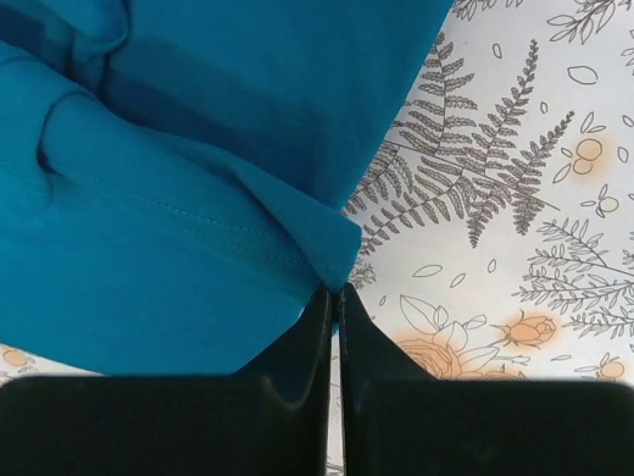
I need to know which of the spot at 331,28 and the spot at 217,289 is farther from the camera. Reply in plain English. That would be the spot at 217,289.
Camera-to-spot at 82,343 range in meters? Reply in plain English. 0.220 meters, roughly.
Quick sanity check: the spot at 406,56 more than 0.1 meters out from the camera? yep
